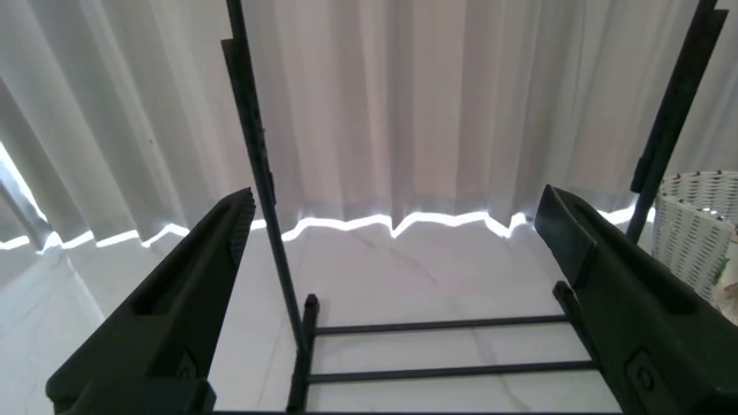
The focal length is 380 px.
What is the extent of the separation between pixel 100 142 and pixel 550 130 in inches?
60.41

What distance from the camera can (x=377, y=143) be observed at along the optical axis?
1.32 meters

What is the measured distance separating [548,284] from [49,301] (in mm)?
1551

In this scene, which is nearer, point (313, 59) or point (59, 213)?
point (313, 59)

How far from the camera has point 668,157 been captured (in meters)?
0.66

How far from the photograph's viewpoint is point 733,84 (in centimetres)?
115.3

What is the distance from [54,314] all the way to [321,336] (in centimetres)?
83.6

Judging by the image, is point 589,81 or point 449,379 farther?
point 589,81

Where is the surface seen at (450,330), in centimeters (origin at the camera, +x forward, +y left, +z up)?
(98.9, -22.2, -32.1)

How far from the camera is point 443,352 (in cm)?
93.5

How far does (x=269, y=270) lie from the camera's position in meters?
1.25

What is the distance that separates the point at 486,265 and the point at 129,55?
1312 millimetres

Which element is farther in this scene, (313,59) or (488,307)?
(313,59)

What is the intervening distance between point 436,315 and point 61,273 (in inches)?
50.20

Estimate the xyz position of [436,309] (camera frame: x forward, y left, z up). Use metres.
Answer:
(1.061, -0.199, -0.285)

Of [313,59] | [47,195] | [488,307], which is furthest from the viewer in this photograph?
[47,195]

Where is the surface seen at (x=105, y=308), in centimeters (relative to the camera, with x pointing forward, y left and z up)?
(112.6, 79.4, -30.2)

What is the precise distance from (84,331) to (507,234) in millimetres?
1366

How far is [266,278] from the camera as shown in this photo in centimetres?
121.6

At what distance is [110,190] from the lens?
140.7 cm

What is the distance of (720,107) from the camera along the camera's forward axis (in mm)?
1185

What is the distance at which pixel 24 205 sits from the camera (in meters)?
1.37

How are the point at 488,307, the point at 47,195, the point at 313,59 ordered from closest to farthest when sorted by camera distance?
the point at 488,307
the point at 313,59
the point at 47,195
